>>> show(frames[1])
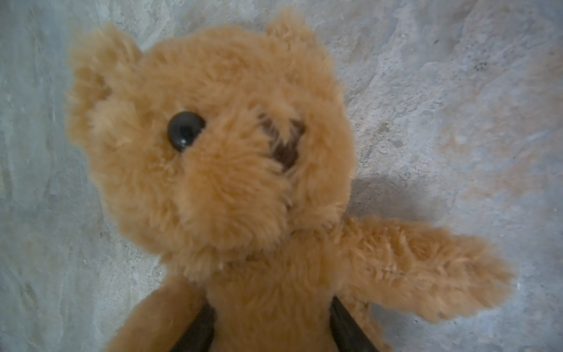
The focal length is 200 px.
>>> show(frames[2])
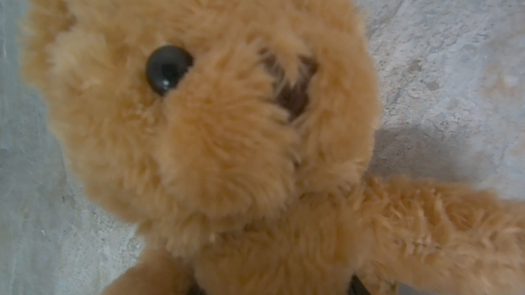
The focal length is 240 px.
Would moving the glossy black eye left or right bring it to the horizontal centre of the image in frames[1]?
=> right
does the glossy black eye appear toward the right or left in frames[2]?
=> left
